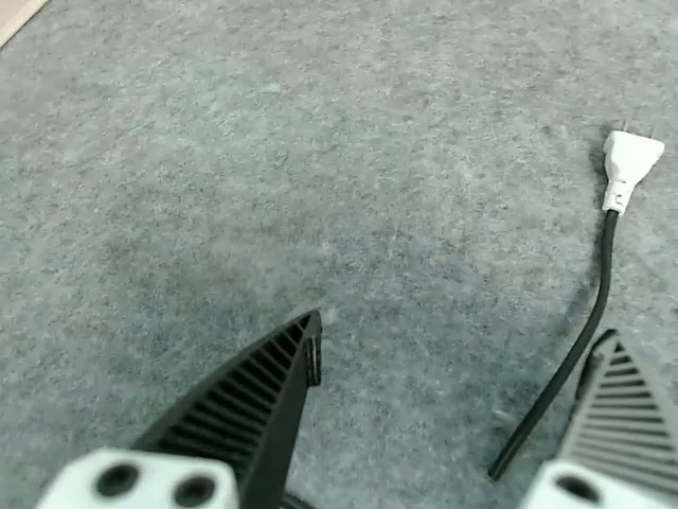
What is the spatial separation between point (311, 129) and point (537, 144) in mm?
122

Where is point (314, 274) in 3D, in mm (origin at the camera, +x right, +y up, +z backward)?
(-12, -8, -230)

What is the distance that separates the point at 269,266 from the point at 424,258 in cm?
7.5

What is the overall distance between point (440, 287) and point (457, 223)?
36mm

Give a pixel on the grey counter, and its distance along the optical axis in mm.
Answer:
[266, 139], 275 mm

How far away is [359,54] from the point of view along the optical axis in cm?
29.7

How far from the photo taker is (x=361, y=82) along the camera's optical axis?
286mm

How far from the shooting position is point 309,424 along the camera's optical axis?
0.647ft

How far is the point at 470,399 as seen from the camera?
0.193 meters

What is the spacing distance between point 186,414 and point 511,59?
0.269m

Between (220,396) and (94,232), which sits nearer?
(220,396)

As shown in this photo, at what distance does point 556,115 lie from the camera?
0.255 metres

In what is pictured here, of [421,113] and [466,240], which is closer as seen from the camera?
[466,240]

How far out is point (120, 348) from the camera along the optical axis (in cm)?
22.6

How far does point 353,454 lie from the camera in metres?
0.189

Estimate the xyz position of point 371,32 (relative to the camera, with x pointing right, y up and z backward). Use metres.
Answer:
(0.020, 0.142, -0.305)

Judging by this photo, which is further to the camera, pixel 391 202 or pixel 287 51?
pixel 287 51

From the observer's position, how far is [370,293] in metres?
0.221
